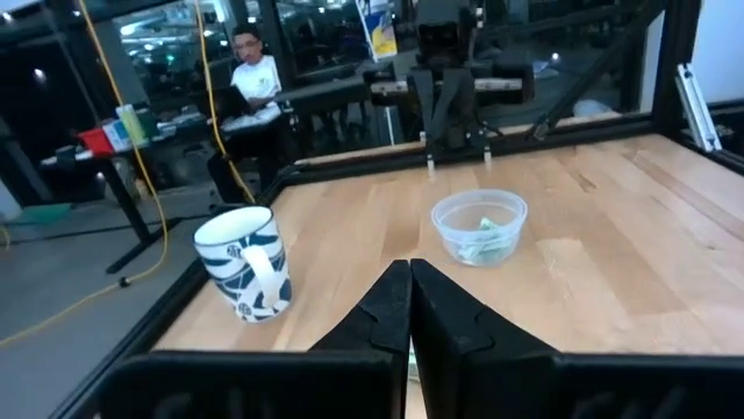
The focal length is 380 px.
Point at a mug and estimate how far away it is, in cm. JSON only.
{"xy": [238, 244], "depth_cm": 35.9}
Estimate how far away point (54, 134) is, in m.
3.424
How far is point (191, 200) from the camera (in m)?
3.369
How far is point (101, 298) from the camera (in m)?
2.200
